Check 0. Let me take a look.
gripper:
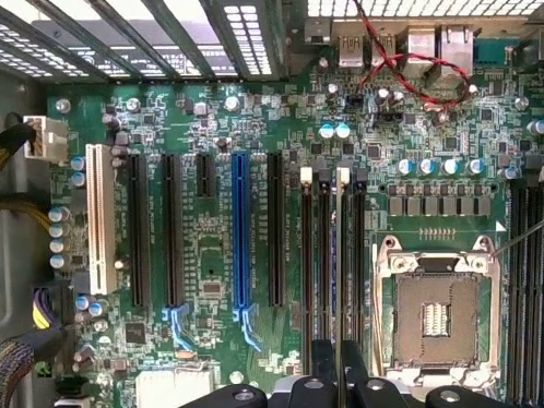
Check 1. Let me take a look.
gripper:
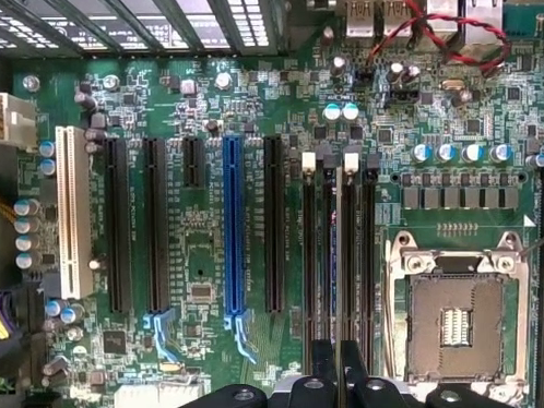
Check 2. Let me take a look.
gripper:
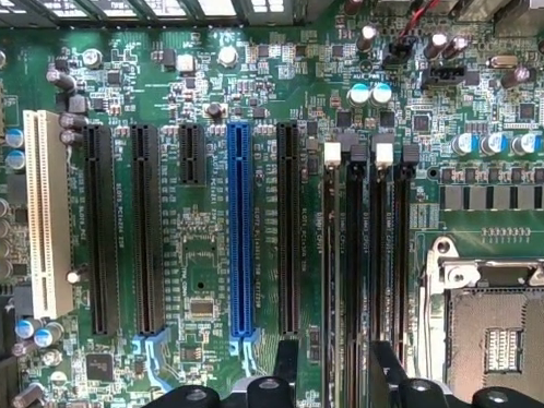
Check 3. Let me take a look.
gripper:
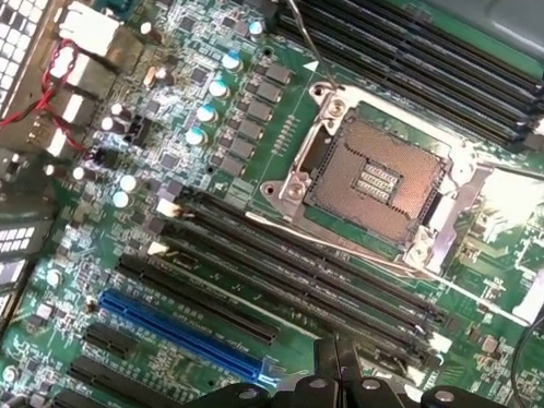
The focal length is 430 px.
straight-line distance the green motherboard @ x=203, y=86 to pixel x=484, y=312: 186 millimeters
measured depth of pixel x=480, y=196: 210 millimeters
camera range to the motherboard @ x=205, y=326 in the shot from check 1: 229 millimeters
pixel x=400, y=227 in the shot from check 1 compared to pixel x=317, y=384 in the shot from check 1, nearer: Pixel x=317, y=384 in the shot from check 1
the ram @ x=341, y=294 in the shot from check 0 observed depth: 251 millimeters
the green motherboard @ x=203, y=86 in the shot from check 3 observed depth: 227 millimeters
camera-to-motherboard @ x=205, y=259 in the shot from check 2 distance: 192 millimeters
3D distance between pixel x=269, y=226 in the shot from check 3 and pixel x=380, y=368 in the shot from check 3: 91 millimeters
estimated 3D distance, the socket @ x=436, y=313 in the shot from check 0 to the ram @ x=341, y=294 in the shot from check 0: 59 millimeters
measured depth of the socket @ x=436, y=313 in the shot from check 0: 248 millimeters
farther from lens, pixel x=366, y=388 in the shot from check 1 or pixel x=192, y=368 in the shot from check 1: Pixel x=192, y=368 in the shot from check 1
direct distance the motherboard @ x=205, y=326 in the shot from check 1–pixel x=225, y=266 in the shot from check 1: 36 millimeters
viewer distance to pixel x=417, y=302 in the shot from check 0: 248 millimeters
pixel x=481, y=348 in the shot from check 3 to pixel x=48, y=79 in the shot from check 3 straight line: 251 millimeters
